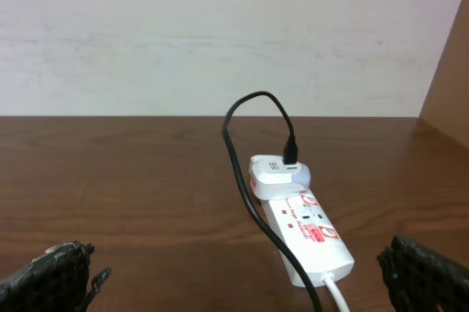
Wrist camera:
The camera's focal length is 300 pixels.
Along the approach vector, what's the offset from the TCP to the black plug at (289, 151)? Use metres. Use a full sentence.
To be level with the black plug at (289, 151), the gripper must still advance 0.263 m.

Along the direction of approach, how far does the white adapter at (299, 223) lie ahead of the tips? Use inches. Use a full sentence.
The forward distance from the fingertips along the tool axis to the white adapter at (299, 223) is 7.7 in.

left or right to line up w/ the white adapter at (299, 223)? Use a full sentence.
Measured against the claw, the white adapter at (299, 223) lies right.

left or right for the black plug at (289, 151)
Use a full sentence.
The black plug at (289, 151) is positioned to the gripper's right.

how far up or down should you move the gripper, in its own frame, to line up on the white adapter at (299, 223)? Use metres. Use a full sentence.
The up/down offset of the white adapter at (299, 223) from the tool axis, in the gripper frame, is 0.128 m down.

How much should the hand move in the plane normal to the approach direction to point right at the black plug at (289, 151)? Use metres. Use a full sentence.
The alignment correction needed for the black plug at (289, 151) in the gripper's frame is 0.072 m right and 0.071 m down.

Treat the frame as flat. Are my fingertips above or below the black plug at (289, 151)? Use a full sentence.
The fingertips appear below the black plug at (289, 151) in the frame.

